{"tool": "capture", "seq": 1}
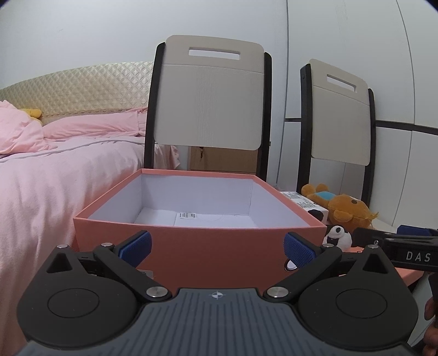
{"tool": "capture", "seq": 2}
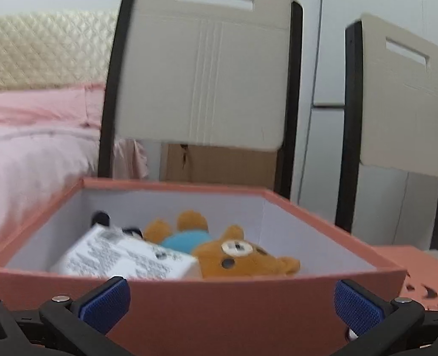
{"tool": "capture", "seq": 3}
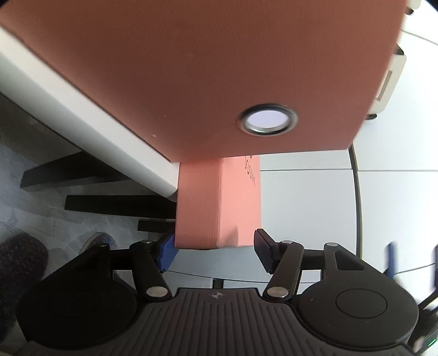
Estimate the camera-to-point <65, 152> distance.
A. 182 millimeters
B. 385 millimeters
B. 385 millimeters
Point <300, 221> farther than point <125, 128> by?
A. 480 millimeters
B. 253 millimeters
A. 480 millimeters
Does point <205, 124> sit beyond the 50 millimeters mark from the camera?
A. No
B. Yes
B. Yes
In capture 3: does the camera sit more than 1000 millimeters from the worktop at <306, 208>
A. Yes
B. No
B. No
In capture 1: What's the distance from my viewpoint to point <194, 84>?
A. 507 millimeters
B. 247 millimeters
A. 507 millimeters
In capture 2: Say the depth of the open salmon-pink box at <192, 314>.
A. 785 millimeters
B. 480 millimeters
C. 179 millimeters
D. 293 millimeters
C. 179 millimeters
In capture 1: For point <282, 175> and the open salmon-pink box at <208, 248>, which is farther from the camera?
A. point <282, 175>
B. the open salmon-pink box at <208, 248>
A. point <282, 175>
